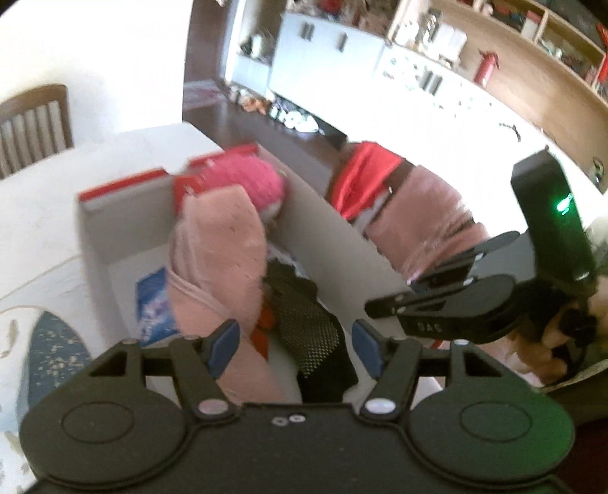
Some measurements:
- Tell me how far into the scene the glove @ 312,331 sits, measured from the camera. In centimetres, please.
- Its depth is about 25.8 centimetres.
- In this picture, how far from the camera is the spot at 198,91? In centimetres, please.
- Approximately 244.8 centimetres.
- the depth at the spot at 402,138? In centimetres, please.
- About 168.7 centimetres.
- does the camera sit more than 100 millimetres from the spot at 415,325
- Yes
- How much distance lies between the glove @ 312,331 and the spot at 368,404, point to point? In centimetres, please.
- Straight line: 20.1 centimetres.
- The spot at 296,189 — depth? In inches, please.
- Around 11.4 inches.
